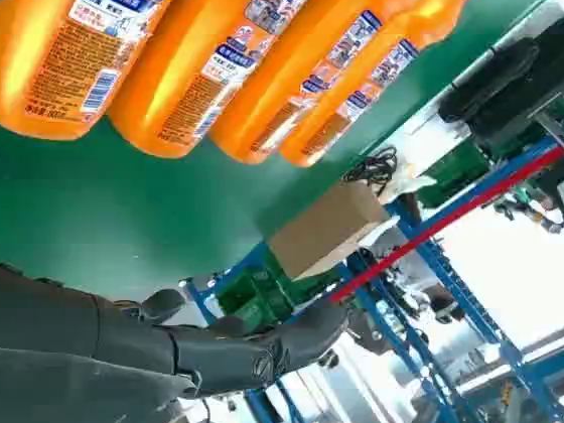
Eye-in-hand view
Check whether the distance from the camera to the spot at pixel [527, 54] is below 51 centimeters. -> No.
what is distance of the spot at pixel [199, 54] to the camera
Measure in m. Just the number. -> 0.293
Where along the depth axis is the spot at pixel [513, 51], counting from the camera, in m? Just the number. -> 0.871
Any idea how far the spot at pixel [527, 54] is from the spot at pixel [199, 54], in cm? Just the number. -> 78.2
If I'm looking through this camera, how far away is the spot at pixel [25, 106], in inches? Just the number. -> 9.0
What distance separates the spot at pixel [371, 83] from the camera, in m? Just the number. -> 0.489
